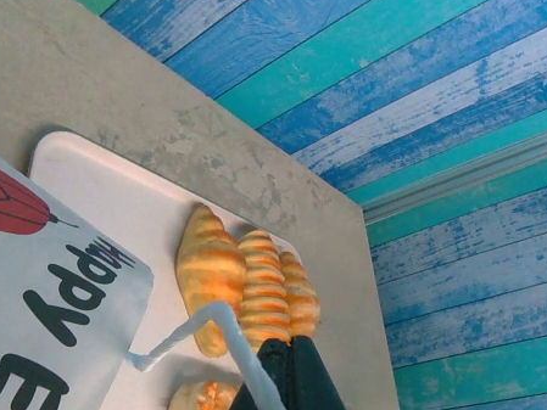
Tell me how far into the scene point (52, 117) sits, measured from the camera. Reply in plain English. In this image, the depth of point (52, 117) is roughly 16.3 in.
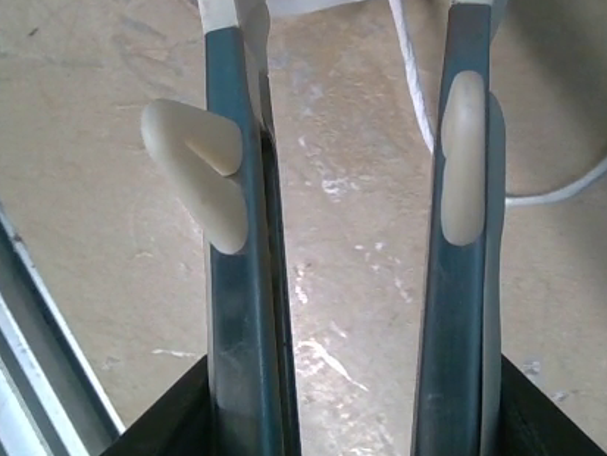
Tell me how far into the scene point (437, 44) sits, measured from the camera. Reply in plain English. In this image, the depth of point (437, 44) is roughly 8.2 in.
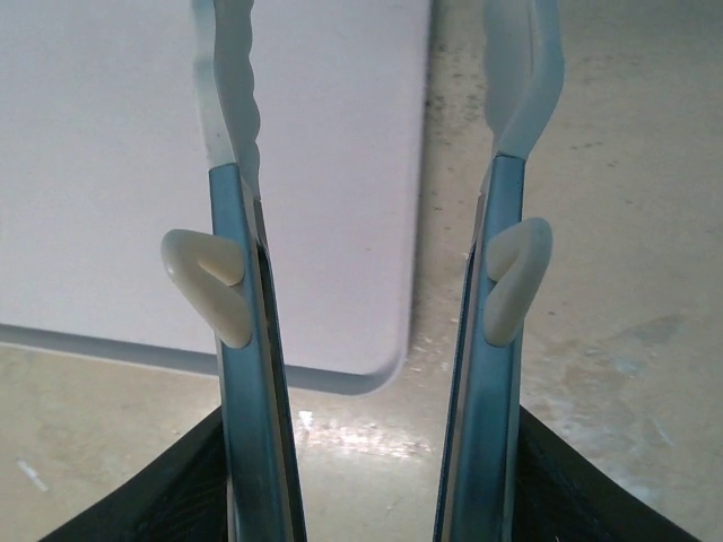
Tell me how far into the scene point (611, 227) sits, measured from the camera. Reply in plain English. In this image, the depth of point (611, 227) is roughly 8.7 in.
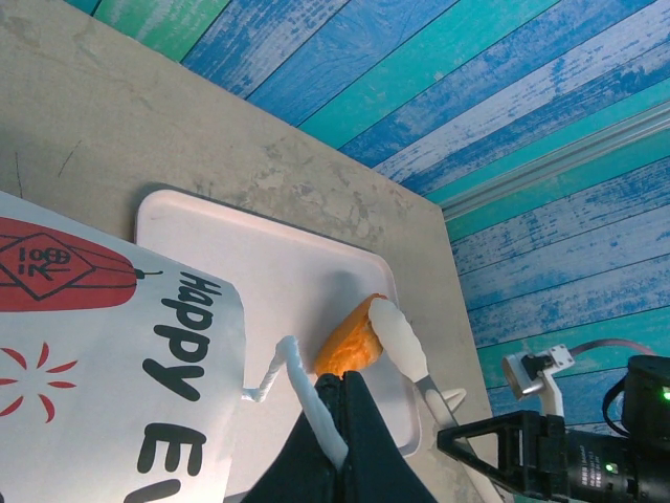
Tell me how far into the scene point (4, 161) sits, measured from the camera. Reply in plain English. In this image, the depth of point (4, 161) is roughly 11.3 in.
